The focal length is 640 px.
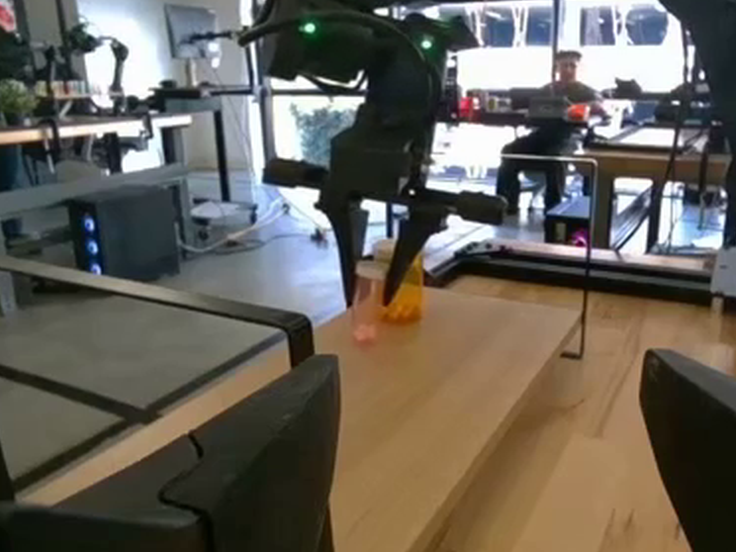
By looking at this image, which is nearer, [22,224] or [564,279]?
[564,279]

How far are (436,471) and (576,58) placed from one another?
3703 millimetres

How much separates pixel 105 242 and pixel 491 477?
10.815 ft

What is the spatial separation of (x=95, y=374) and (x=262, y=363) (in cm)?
226.6

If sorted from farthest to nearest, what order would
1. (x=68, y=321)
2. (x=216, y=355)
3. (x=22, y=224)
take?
(x=22, y=224), (x=68, y=321), (x=216, y=355)

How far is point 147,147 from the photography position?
11.997 ft

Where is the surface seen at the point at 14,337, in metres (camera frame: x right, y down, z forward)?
(-1.514, 0.264, 2.915)

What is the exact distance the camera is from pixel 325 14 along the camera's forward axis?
416 millimetres

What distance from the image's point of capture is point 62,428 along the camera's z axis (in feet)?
7.053

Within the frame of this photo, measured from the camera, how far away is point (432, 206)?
0.463m

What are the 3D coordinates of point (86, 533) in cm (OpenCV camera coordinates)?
(-1.9, 1.7, 4.4)

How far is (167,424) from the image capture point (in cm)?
41.1

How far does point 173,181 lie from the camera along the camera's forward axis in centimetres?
362.9

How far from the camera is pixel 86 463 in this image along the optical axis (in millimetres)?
377

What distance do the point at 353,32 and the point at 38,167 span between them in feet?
10.654

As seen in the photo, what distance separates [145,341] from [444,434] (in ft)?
8.612

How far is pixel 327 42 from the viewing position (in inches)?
16.66

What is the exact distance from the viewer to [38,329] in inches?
117.50

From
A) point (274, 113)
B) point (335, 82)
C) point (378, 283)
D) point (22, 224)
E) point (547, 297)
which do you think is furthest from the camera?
point (274, 113)

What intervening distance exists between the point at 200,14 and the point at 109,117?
0.891 metres

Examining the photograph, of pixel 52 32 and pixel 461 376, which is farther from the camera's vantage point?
pixel 52 32

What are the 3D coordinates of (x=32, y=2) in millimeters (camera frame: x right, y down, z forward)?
(-1820, -1495, 3654)

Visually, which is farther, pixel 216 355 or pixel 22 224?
pixel 22 224
